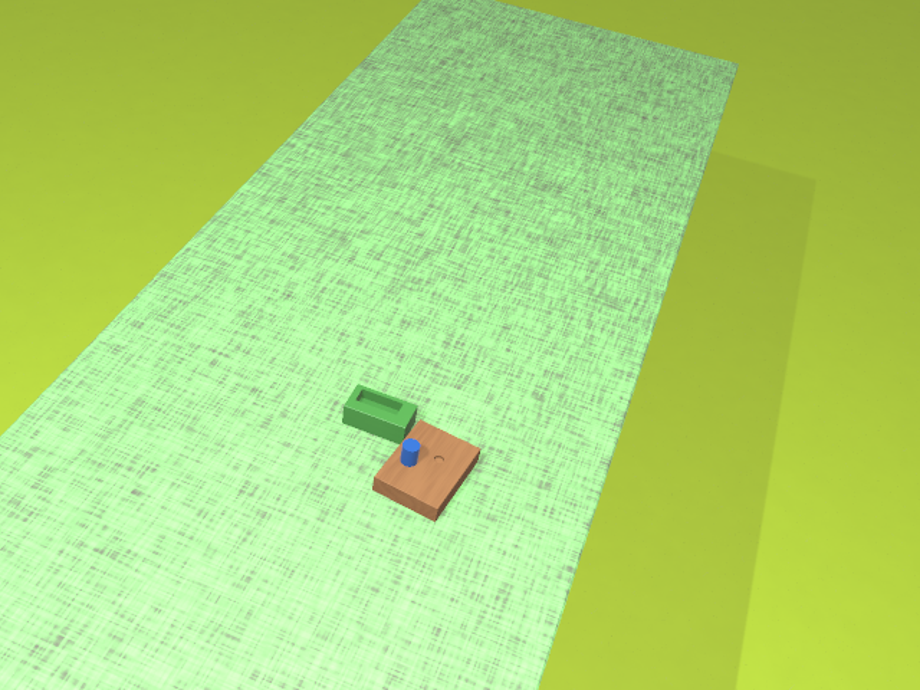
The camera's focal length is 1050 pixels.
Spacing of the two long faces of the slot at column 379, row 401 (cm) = 1.8
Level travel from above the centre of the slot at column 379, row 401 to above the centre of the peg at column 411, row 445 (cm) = 7.6
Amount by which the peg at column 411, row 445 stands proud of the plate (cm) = 2.1
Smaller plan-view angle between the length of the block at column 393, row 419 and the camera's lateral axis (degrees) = 19
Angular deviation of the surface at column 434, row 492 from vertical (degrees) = 90
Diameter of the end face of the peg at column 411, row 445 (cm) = 1.7
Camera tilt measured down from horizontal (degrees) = 41
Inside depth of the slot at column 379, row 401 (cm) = 1.2
